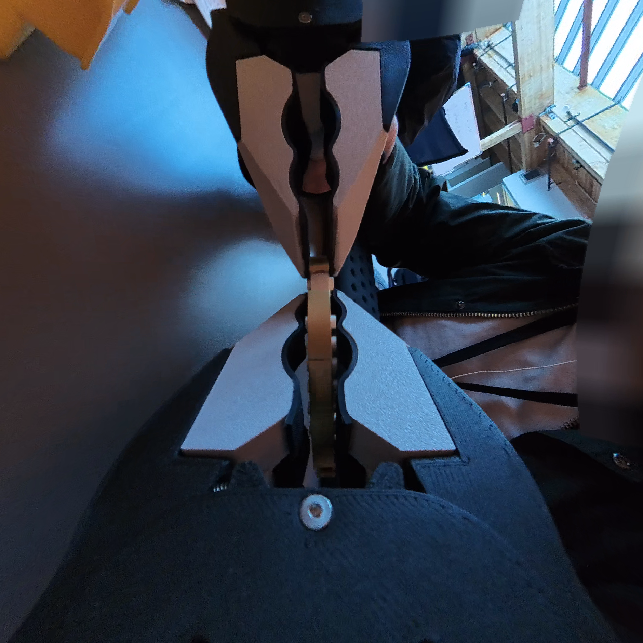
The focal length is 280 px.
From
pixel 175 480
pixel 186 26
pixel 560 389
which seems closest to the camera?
pixel 175 480

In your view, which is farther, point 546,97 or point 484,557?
point 546,97

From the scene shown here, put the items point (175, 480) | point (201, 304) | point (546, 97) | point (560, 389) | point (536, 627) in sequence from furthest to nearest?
point (546, 97) → point (560, 389) → point (201, 304) → point (175, 480) → point (536, 627)

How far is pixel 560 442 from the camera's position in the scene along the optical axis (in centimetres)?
25.0

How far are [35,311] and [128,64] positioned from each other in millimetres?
157

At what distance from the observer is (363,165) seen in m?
0.112

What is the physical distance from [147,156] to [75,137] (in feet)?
0.108

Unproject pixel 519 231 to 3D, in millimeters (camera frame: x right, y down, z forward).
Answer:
(265, -120, 363)

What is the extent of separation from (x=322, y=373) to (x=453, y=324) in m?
0.303

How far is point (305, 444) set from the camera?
0.166 m

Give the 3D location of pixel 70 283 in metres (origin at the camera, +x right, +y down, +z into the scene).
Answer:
(-0.092, -0.014, 0.103)

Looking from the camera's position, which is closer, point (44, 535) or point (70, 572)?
point (70, 572)

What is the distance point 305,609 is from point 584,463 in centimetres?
31.4

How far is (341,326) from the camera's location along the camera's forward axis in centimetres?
10.6

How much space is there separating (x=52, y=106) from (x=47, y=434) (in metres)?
0.131

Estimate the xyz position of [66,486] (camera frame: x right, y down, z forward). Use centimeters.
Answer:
(-7.8, 5.0, 8.6)

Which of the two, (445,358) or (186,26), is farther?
(445,358)

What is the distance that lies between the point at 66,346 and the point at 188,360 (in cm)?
4.5

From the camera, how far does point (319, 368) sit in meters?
0.096

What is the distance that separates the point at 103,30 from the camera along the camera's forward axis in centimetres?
9.4

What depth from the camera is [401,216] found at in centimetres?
38.8

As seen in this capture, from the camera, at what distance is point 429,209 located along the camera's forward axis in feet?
1.312

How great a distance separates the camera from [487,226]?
37.8 cm
